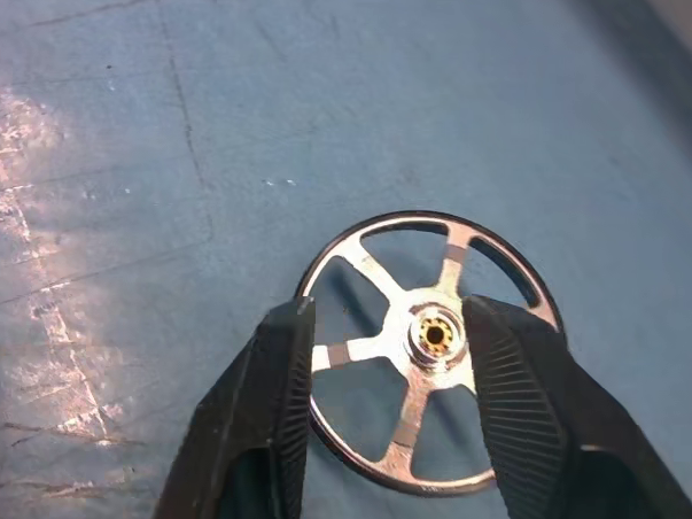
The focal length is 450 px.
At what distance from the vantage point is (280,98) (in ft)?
0.68

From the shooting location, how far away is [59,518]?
0.12 metres

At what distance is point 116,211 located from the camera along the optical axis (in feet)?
0.50

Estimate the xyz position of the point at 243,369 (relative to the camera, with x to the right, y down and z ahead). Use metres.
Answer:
(-0.016, 0.018, 0.072)

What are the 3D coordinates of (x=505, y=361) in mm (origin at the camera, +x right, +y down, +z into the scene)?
(28, 18, 79)

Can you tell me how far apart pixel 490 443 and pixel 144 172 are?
144 millimetres

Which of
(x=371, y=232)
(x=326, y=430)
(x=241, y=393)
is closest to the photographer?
(x=241, y=393)

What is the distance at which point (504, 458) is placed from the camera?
0.258ft

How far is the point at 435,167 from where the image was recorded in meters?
0.23

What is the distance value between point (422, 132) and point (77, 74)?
6.18 inches

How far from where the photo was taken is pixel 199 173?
17.3 cm

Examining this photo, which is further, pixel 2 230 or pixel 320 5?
pixel 320 5

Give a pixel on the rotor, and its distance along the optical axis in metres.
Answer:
(435, 330), 0.132 metres

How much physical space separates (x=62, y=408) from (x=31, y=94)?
11.2 centimetres

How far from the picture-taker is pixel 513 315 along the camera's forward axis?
0.276 ft

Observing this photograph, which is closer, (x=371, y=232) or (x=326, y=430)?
(x=326, y=430)

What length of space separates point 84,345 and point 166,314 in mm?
25

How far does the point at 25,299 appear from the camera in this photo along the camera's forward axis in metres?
0.13
